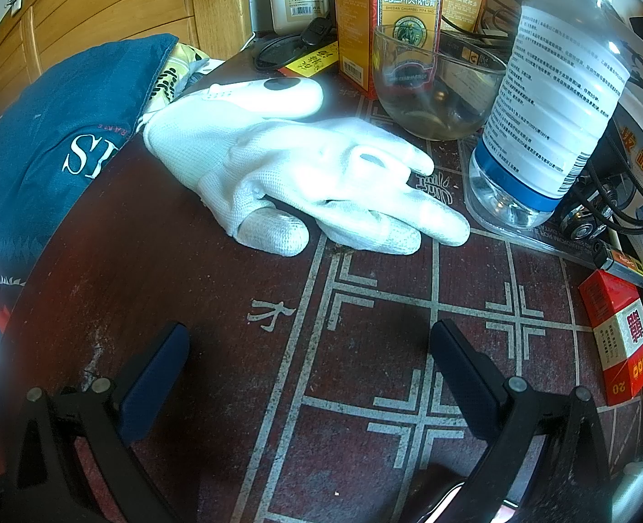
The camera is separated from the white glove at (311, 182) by 64 mm.
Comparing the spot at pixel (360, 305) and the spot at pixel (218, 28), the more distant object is the spot at pixel (218, 28).
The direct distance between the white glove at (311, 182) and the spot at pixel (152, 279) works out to 54 mm.
